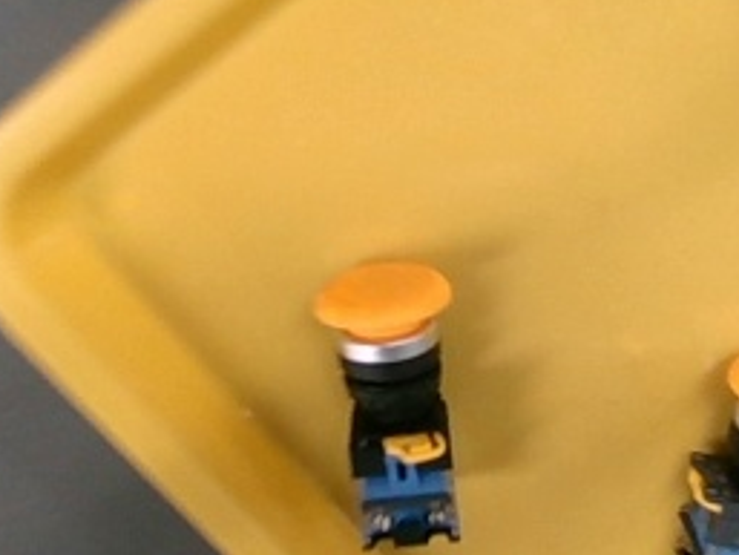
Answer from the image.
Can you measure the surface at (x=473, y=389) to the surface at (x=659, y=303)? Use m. 0.063 m
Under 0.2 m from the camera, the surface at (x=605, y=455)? no
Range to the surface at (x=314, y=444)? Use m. 0.359 m
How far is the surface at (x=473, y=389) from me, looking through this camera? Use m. 0.350 m
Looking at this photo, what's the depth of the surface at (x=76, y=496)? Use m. 0.370 m
